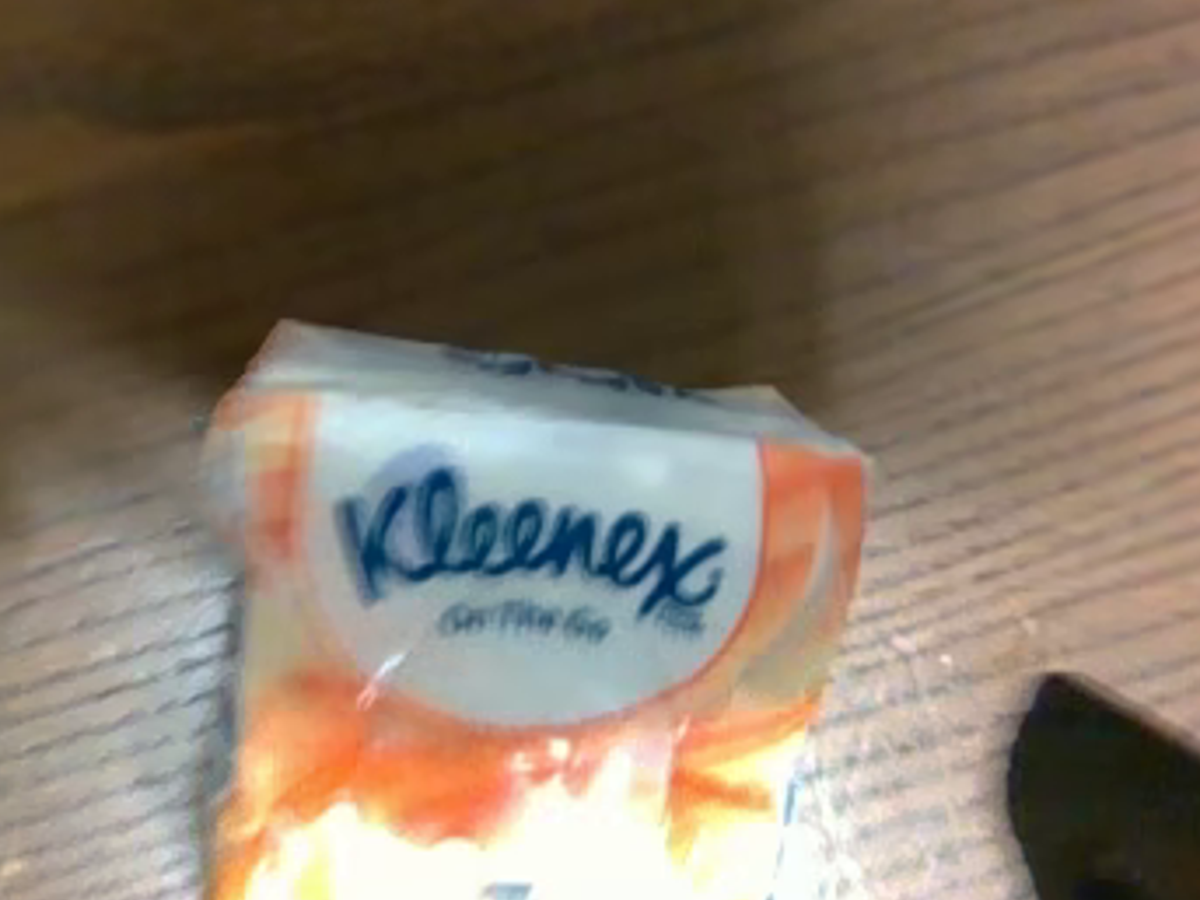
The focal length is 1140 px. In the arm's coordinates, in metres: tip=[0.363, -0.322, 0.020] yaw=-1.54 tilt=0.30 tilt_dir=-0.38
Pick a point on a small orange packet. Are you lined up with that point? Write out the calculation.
Small orange packet: at (551, 541)
Going straight down, the gripper lands at: (465, 737)
Gap right in the image ≈ 0.006 m
Gap up in the image ≈ 0.020 m
Image right, in the arm's axes = (cos(yaw), sin(yaw)) = (cos(-1.54), sin(-1.54)) = (0.031, -1.000)
Image up, in the arm's axes = (-sin(yaw), cos(yaw)) = (1.000, 0.031)
Move = gap right · image right + gap up · image up = 0.006 · (0.031, -1.000) + 0.020 · (1.000, 0.031) = (0.020, -0.005) m
New position = tip + move = (0.363, -0.322) + (0.020, -0.005) = (0.383, -0.327) m
Distance to move = √(0.020² + (-0.005)²) = 0.021 m
Lined up (within 0.02 m)? 0.021 ≥ 0.02, so no
